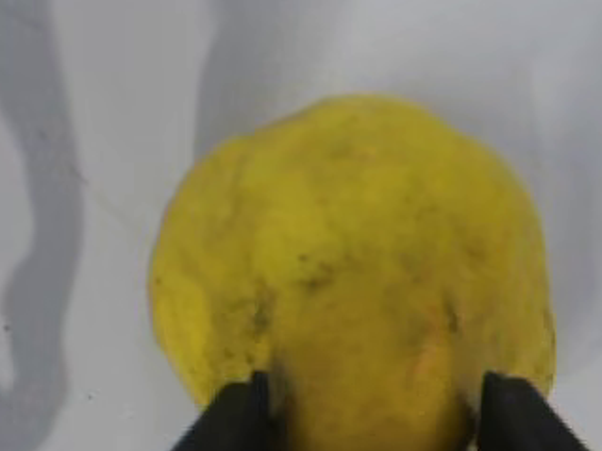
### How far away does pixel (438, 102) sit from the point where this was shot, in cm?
18.9 centimetres

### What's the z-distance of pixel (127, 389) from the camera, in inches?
7.7 inches

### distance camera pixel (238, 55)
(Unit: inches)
7.5 inches

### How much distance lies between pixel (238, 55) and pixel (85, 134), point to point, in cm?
3.5 centimetres

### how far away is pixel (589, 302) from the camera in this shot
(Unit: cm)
19.1 centimetres

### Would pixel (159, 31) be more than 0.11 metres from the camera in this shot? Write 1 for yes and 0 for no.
1

